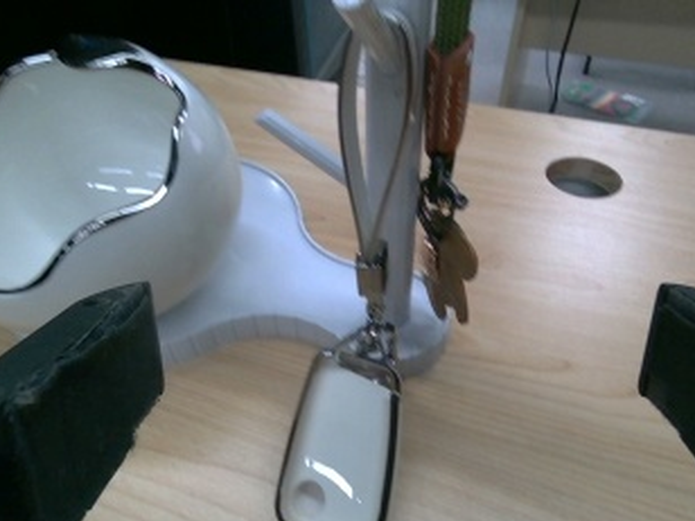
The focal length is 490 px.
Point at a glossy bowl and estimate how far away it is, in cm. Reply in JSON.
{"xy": [73, 190], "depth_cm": 25.3}
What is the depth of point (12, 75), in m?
0.224
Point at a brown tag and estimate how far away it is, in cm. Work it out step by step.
Pixel: (450, 71)
Opposite edges: (446, 155), (449, 55)
Size in pixels = √((449 - 446)² + (155 - 55)²) = 100 px
Physical size ≈ 3.1 cm
Depth = focal length × physical size / size in pixels = 490 × 3.1 / 100 = 15.2 cm
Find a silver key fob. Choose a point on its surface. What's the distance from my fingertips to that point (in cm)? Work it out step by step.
Where the fingertips would meet: at (398, 298), depth ≈ 11.2 cm
Silver key fob: at (341, 445), depth ≈ 17.7 cm
Forward = object depth - fingertip depth = 17.7 - 11.2 = 6.5 cm
Right of the fingertips ≈ -1.5 cm
Down from the fingertips ≈ 5.7 cm
Straight-line distance = √(forward² + right² + down²) = √(6.5² + (-1.5)² + 5.7²) = 8.8 cm
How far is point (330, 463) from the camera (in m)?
0.175
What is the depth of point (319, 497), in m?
0.173
